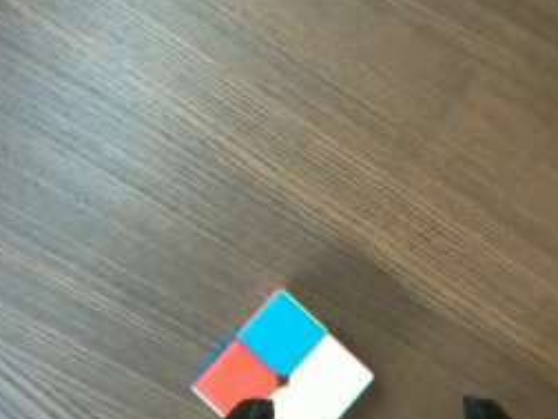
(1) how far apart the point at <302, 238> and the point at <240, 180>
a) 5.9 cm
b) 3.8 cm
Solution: b
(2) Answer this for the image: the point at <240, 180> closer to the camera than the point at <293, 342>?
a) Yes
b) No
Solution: b
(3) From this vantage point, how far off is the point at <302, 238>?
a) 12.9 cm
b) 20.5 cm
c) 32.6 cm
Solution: c
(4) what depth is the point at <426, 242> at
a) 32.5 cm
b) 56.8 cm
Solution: a
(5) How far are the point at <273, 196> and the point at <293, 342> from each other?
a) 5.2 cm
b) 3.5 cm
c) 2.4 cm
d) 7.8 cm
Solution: d
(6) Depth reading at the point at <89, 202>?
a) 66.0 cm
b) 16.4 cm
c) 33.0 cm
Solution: c
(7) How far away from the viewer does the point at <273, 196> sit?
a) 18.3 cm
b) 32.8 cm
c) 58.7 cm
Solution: b
